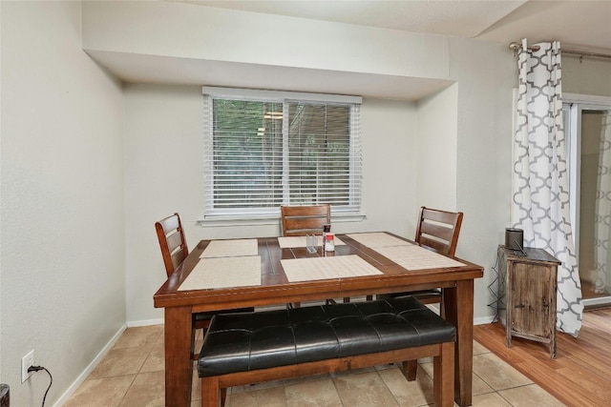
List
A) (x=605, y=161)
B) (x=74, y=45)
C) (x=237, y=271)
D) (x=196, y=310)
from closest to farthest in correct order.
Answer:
(x=196, y=310) → (x=237, y=271) → (x=74, y=45) → (x=605, y=161)

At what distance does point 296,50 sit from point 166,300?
5.80ft

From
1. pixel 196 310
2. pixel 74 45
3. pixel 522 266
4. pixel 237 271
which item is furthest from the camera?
pixel 522 266

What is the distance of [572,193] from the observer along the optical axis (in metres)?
2.59

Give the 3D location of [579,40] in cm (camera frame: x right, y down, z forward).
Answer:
(232, -138, 227)

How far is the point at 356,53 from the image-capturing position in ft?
6.56

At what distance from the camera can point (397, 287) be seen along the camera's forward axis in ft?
4.16

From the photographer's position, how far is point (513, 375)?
168 cm

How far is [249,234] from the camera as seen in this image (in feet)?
7.95

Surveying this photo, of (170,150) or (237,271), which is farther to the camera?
(170,150)

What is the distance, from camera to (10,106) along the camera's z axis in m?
1.15

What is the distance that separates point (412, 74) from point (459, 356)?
76.1 inches

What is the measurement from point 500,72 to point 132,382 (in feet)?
11.6

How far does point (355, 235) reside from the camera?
6.97 feet

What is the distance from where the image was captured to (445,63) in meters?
2.15

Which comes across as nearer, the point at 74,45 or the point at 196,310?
the point at 196,310

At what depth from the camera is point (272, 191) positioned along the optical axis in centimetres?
251

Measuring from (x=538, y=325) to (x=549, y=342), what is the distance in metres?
0.11

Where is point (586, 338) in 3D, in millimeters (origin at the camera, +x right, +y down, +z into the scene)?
(2190, 1056, 2092)

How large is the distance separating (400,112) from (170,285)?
8.18 feet

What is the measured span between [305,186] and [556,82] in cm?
223

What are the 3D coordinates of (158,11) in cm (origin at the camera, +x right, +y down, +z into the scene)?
(-95, -124, 173)

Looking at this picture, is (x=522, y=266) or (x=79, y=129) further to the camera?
(x=522, y=266)
